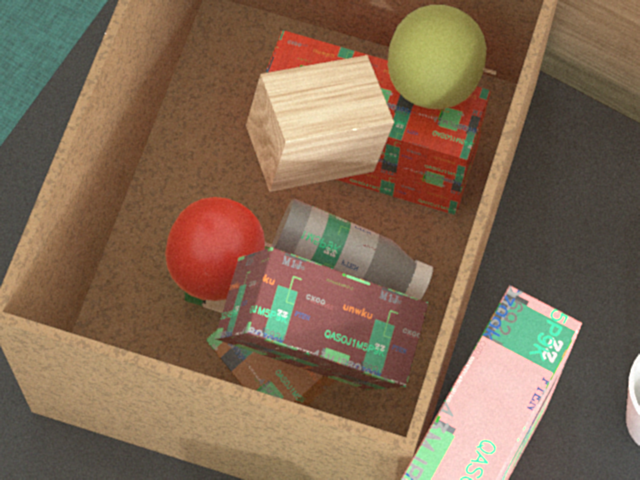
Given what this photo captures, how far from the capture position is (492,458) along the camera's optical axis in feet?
4.068

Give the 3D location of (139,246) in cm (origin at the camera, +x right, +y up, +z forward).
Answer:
(-14.6, -0.5, 151.4)

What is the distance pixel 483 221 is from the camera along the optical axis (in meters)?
1.290

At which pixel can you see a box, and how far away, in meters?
(322,320), 1.297 meters

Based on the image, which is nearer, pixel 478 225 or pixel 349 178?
pixel 478 225

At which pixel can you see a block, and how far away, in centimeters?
(318, 122), 135.7 centimeters

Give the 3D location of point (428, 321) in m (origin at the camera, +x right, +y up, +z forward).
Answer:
(0.087, -0.065, 1.492)

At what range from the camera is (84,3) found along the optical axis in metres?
2.664

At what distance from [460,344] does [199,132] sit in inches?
11.05

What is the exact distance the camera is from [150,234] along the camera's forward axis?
151.8cm

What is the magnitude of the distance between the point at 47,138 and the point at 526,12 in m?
0.409

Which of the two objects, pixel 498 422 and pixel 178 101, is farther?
pixel 178 101

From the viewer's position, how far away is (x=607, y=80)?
1602mm

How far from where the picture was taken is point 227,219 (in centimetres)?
137.5

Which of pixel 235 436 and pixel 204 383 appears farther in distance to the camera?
pixel 235 436

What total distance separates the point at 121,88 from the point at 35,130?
174 mm

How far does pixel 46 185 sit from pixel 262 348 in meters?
0.191

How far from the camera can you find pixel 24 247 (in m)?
1.279

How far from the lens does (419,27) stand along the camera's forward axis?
4.594ft
